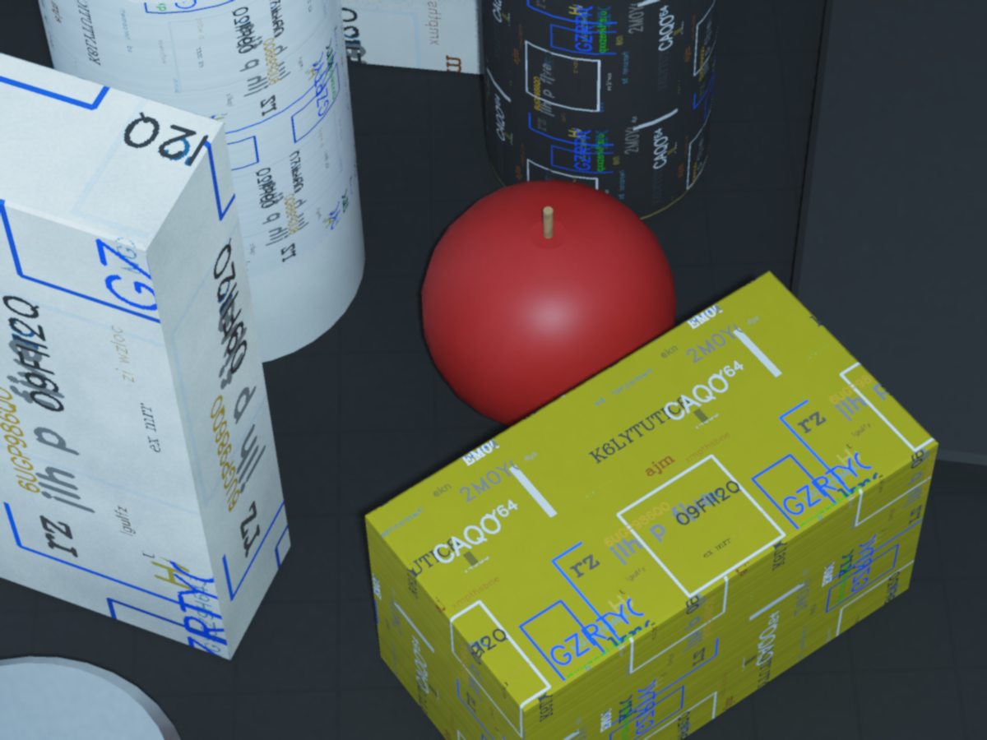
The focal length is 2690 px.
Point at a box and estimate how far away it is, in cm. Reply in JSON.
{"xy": [655, 534], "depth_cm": 64.1}
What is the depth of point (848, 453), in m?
0.65
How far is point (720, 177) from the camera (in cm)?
79.5
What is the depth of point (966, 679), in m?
0.70
